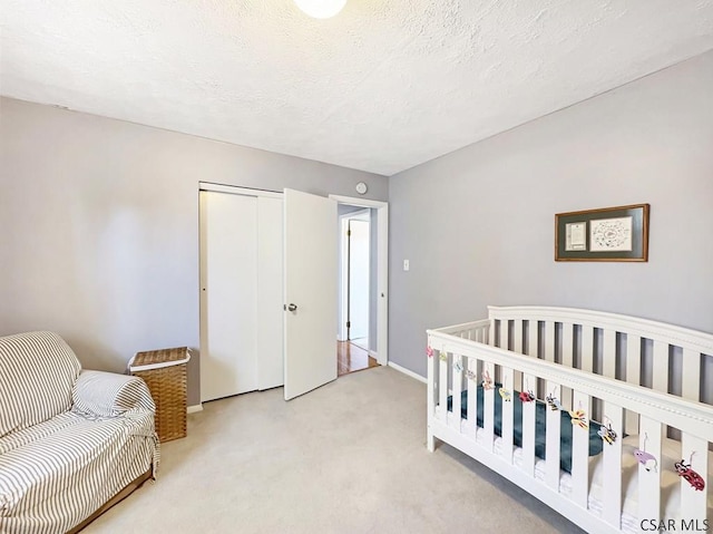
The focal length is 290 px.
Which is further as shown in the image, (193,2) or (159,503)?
(159,503)

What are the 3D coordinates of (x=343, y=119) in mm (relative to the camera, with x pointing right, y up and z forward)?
(-93, 1070, 2129)

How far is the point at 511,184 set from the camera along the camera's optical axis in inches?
89.7

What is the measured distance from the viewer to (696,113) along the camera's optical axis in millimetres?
1471

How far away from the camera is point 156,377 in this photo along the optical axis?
2.03 meters

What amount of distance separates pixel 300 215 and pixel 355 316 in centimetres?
247

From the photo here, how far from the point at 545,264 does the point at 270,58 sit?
7.06 ft

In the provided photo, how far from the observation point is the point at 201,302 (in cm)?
255

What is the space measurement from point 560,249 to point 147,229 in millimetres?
3023

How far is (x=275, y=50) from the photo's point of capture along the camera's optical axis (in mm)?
1426

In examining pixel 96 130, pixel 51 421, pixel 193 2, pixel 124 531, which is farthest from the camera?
pixel 96 130

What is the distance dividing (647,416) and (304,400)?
2.32m

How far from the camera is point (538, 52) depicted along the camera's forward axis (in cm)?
143

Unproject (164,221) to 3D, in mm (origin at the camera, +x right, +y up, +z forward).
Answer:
(-1525, 362, 2322)

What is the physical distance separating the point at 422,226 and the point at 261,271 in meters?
1.70

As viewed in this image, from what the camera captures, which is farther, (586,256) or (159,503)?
(586,256)

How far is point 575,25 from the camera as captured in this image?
127 centimetres

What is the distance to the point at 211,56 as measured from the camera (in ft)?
4.81

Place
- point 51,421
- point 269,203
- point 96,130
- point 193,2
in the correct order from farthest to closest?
point 269,203, point 96,130, point 51,421, point 193,2

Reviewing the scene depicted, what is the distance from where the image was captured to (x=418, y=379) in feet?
10.3

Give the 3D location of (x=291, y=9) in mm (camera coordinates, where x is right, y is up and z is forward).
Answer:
(-265, 1045, 1188)

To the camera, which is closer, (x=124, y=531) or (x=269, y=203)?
(x=124, y=531)

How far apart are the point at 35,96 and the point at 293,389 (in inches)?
109
